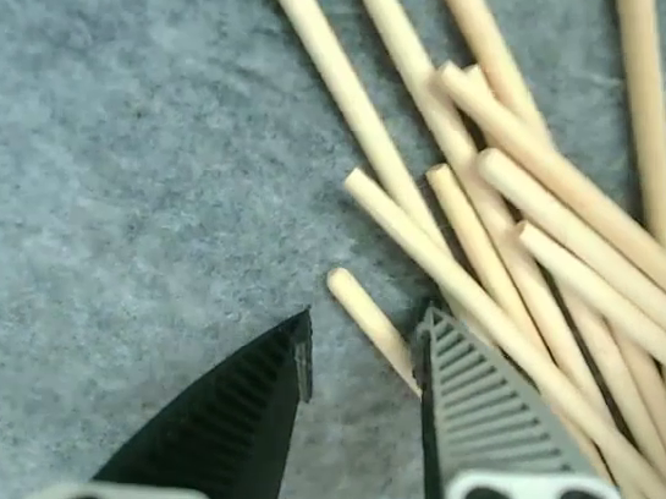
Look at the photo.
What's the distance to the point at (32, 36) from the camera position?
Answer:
About 0.099 m.
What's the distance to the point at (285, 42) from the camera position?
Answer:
About 0.101 m.
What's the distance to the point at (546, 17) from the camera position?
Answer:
About 0.100 m.
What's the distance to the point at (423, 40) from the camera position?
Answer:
About 0.101 m.
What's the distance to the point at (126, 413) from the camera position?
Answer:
About 0.133 m.
